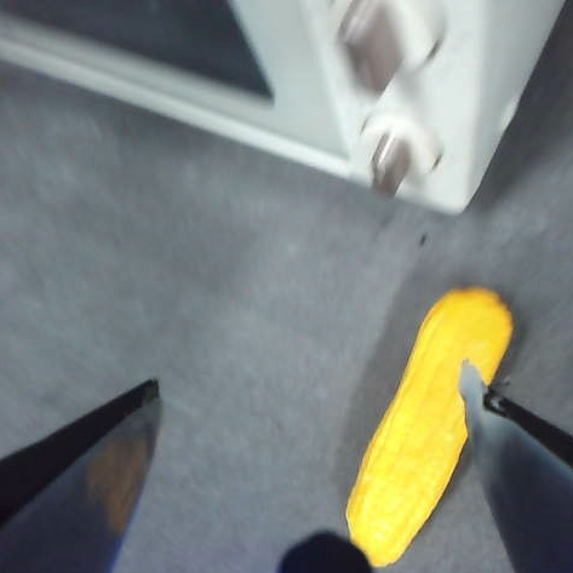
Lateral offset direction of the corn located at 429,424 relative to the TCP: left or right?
Right.

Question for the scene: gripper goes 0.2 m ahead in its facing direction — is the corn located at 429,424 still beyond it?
No.

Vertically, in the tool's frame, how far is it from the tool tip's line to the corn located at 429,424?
0.072 m down.

